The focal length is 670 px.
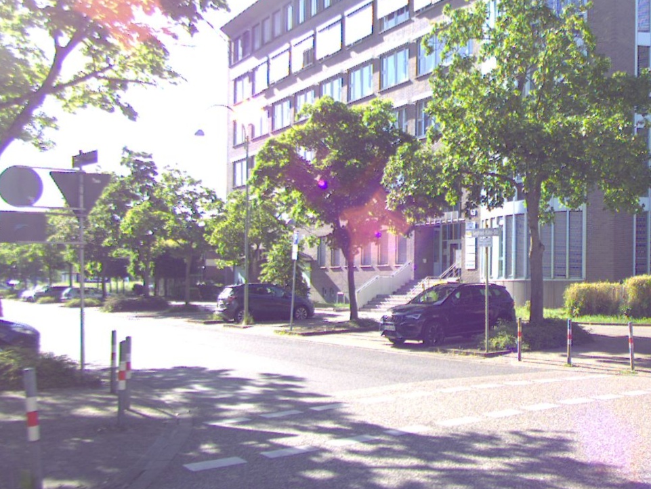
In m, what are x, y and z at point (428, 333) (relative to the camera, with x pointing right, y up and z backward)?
(2.67, -2.21, -17.24)

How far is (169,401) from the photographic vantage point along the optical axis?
30.7 feet

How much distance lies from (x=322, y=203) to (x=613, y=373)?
14268 millimetres

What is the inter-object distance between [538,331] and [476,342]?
1.67m

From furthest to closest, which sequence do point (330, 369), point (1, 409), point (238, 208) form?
point (238, 208) → point (330, 369) → point (1, 409)

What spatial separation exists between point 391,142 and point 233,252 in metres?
11.3

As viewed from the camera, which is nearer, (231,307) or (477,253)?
(231,307)

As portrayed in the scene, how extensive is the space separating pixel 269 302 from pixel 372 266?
585 inches

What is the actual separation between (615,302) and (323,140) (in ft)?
39.0

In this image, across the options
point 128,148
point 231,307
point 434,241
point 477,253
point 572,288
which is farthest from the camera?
point 128,148

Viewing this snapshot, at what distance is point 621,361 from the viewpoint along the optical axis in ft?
42.2

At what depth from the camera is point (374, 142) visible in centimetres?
2239

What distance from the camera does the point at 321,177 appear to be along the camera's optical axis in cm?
2198

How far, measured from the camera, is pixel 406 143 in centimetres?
2278

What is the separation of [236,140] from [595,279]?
132 ft

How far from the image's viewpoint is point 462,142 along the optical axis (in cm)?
1556

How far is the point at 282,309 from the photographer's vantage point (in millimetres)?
29140

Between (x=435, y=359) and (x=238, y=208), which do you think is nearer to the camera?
(x=435, y=359)

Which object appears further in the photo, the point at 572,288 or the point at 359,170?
the point at 572,288

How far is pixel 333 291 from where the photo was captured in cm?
4710

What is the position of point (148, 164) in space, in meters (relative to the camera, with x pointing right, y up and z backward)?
(-10.80, 4.74, -44.70)

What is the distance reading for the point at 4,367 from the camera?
10533 millimetres

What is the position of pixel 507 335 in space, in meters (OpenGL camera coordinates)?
(4.34, -2.09, -15.63)
